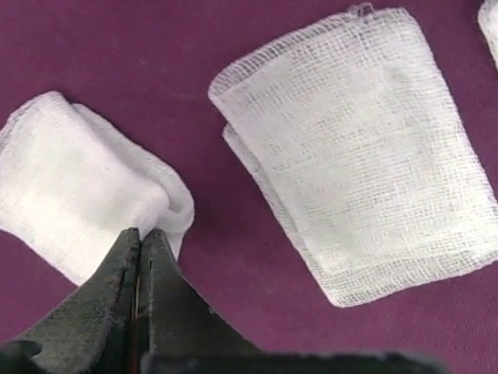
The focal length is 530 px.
Seen from the camera, the small white gauze at [62, 182] lies at a depth of 15.4 centimeters.
Measured across, the white cloth at [344, 128] comes to 4.9 centimeters.
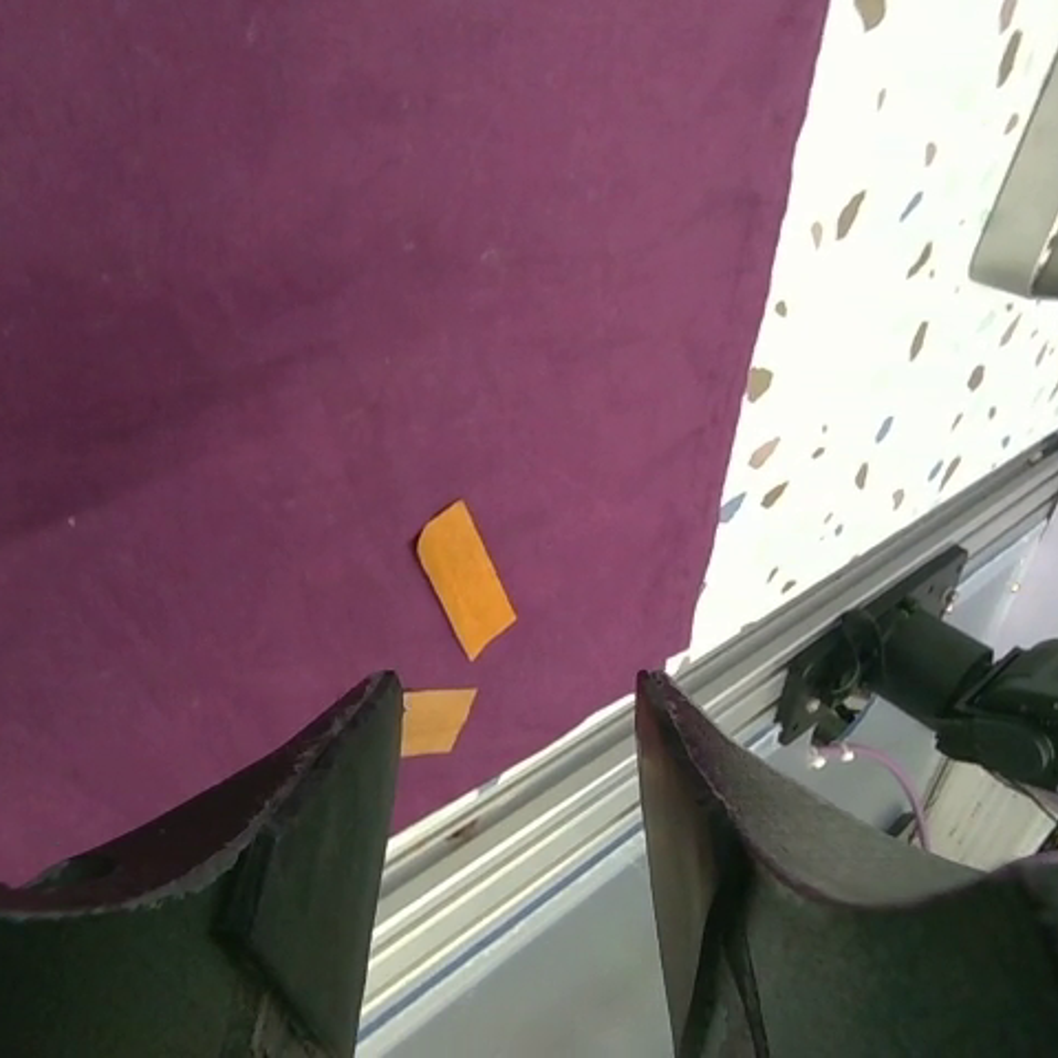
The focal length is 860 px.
Seen from the camera, the orange strip at [452, 552] lies at a depth of 25.0 centimeters.
Measured across, the orange strip at [452, 552] comes to 1.9 centimeters.
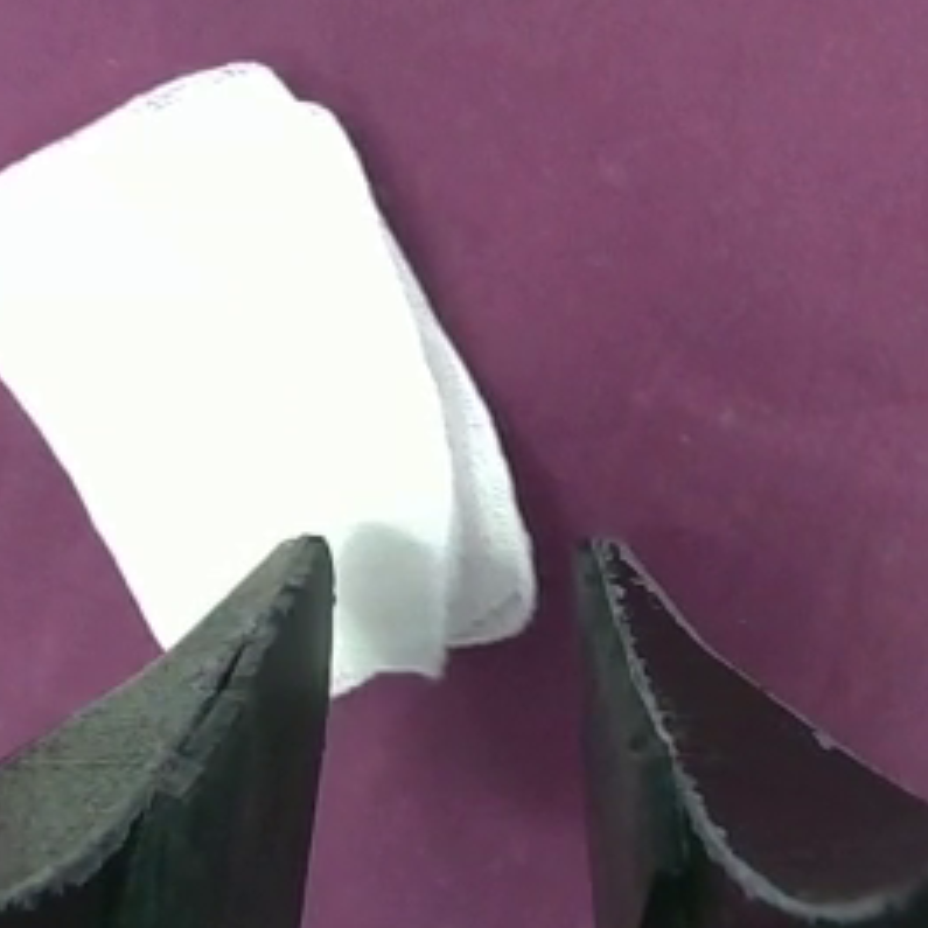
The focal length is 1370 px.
Seen from the camera, the white cloth at [183, 285] lies at a depth of 16.2 centimeters.
